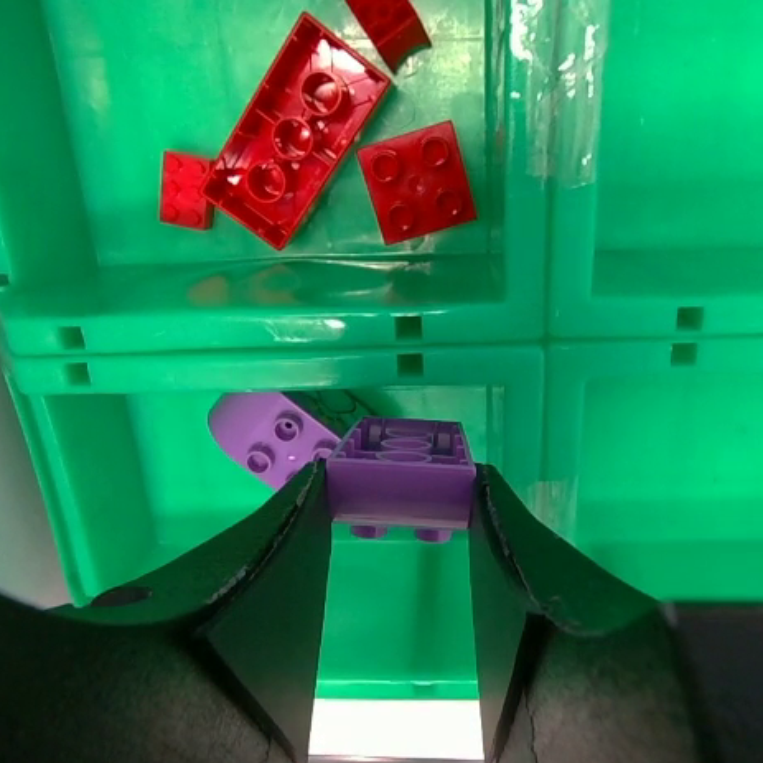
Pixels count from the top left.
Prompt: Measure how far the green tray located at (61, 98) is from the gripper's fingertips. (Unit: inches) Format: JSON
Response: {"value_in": 7.1}

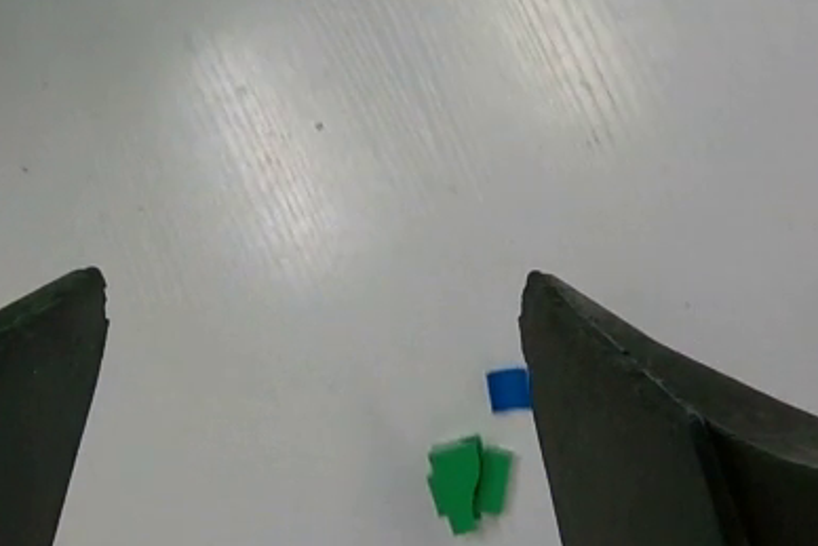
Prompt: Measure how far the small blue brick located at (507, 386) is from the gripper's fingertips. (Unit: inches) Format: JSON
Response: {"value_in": 7.7}

